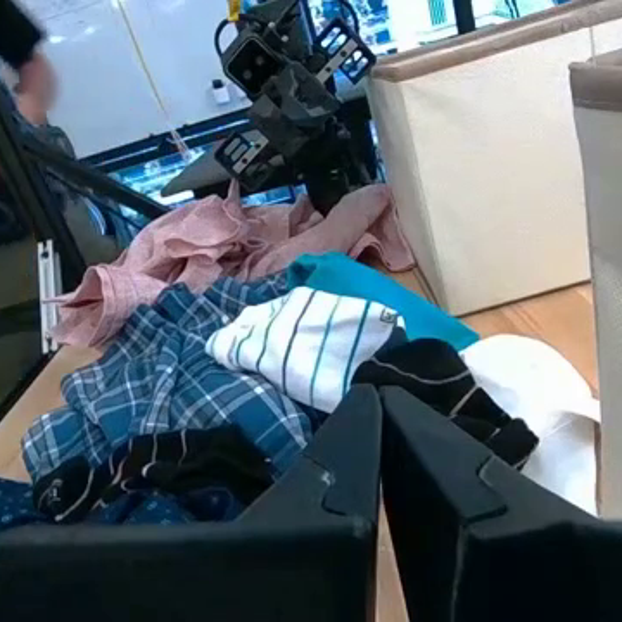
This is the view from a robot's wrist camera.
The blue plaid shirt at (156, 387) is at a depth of 0.380 m.
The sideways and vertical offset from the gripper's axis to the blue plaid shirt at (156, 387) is 0.133 m left and 0.126 m down.
